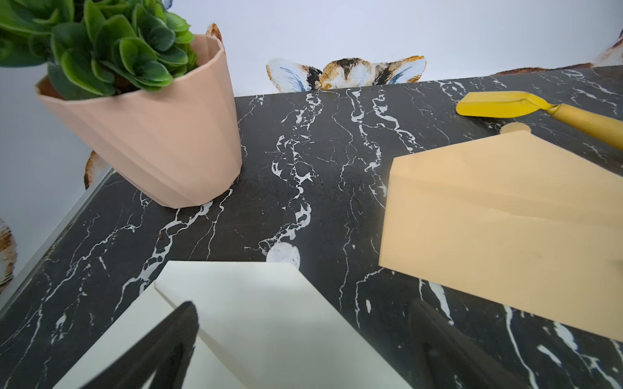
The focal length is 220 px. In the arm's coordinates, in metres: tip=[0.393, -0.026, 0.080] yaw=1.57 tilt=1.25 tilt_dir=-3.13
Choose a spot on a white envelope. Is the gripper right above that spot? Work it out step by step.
White envelope: at (275, 338)
Going straight down, the gripper lands at: (310, 350)
Gap right in the picture ≈ -0.023 m
Gap up in the picture ≈ 0.006 m
Picture right, in the arm's axes = (cos(yaw), sin(yaw)) = (cos(1.57), sin(1.57)) = (0.001, 1.000)
Picture up, in the arm's axes = (-sin(yaw), cos(yaw)) = (-1.000, 0.001)
Move = gap right · picture right + gap up · picture up = -0.023 · (0.001, 1.000) + 0.006 · (-1.000, 0.001) = (-0.006, -0.023) m
New position = tip + move = (0.393, -0.026) + (-0.006, -0.023) = (0.387, -0.049) m
Length of the move = √((-0.006)² + (-0.023)²) = 0.024 m
Lined up (within 0.02 m)? 0.024 ≥ 0.02, so no
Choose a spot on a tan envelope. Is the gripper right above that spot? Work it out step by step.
Tan envelope: at (505, 212)
Going straight down, the gripper lands at: (310, 350)
Gap right in the picture ≈ 0.184 m
Gap up in the picture ≈ 0.096 m
Picture right, in the arm's axes = (cos(yaw), sin(yaw)) = (cos(1.57), sin(1.57)) = (0.001, 1.000)
Picture up, in the arm's axes = (-sin(yaw), cos(yaw)) = (-1.000, 0.001)
Move = gap right · picture right + gap up · picture up = 0.184 · (0.001, 1.000) + 0.096 · (-1.000, 0.001) = (-0.096, 0.184) m
New position = tip + move = (0.393, -0.026) + (-0.096, 0.184) = (0.297, 0.158) m
Length of the move = √((-0.096)² + 0.184²) = 0.208 m
Lined up (within 0.02 m)? 0.208 ≥ 0.02, so no
